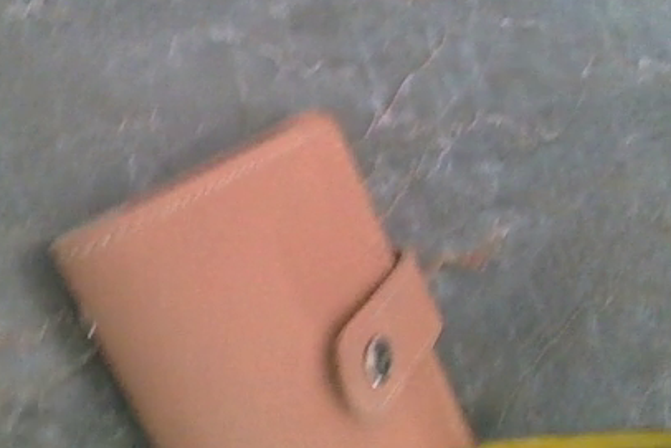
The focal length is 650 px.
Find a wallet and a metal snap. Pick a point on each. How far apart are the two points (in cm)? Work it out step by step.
Wallet: at (247, 296), depth ~ 12.6 cm
Metal snap: at (379, 351), depth ~ 14.2 cm
Offset across the image ~ 3.2 cm
Depth offset = 14.2 - 12.6 = 1.6 cm
Straight-line distance = sqrt(offset across the image**2 + depth offset**2) = sqrt(3.2**2 + 1.6**2) = 3.6 cm
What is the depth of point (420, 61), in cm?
19.7
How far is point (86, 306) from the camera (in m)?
0.12
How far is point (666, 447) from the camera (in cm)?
14.8
